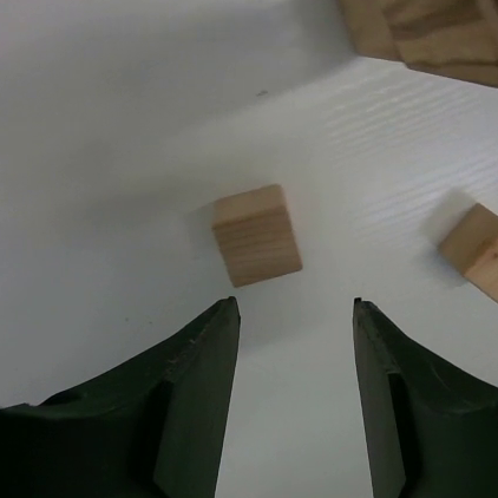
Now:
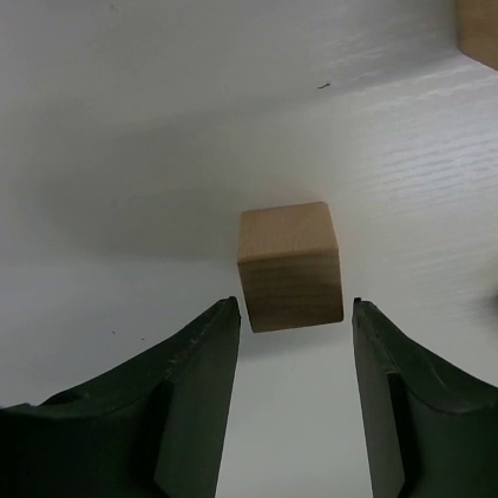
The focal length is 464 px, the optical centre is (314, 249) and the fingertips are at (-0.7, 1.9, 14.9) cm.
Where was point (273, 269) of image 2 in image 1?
[238, 230]
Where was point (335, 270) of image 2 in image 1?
[287, 225]
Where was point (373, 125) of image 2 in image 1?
[304, 119]
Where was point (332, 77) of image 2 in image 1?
[268, 86]
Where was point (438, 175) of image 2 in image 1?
[366, 153]
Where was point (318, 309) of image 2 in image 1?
[280, 260]
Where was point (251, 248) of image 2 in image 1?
[223, 217]
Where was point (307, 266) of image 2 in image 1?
[264, 223]
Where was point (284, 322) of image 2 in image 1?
[256, 275]
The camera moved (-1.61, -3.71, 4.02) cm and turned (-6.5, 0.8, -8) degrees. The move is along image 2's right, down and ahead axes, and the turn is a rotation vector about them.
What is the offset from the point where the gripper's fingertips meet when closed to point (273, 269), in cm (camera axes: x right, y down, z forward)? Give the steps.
Match in image 1: (238, 230)
Lens distortion: small
With the camera's turn undone = (238, 230) rotated by (6.5, -0.8, 8) degrees = (237, 166)
Parallax in y = 166 - 269 = -103 px
Pixels from centre = 166 - 249 = -83 px
Depth = (focal length * move down - pixels from centre * move ahead) / parallax = (464 * (-3.71) - (-83) * 4.02) / (-103) = (-1721.44 - (-333.66)) / (-103) = -1387.78 / (-103) = 13.5 cm
Right of the camera = (x - centre x) * depth / focal length = (273 - 314) * 13.5 / 464 = -1.2 cm
Down from the camera = (y - centre y) * depth / focal length = (269 - 249) * 13.5 / 464 = 0.6 cm
From the fingertips = (right, down, depth) - fingertips = (-1.2, 0.6, 13.5) - (-0.7, 1.9, 14.9) = (-0.5, -1.3, -1.4) cm
If I closed now, would that point be between the fingertips? no
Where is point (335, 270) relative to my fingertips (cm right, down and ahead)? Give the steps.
Match in image 1: (287, 225)
Lens distortion: small
With the camera's turn undone = (287, 225) rotated by (6.5, -0.8, 8) degrees = (287, 168)
Parallax in y = 168 - 270 = -102 px
Pixels from centre = 168 - 249 = -81 px
Depth = (focal length * move down - pixels from centre * move ahead) / parallax = (464 * (-3.71) - (-81) * 4.02) / (-102) = (-1721.44 - (-325.62)) / (-102) = -1395.82 / (-102) = 13.7 cm
Right of the camera = (x - centre x) * depth / focal length = (335 - 314) * 13.7 / 464 = 0.6 cm
Down from the camera = (y - centre y) * depth / focal length = (270 - 249) * 13.7 / 464 = 0.6 cm
From the fingertips = (right, down, depth) - fingertips = (0.6, 0.6, 13.7) - (-0.7, 1.9, 14.9) = (1.3, -1.3, -1.2) cm
If I closed now, would that point be between the fingertips? maybe
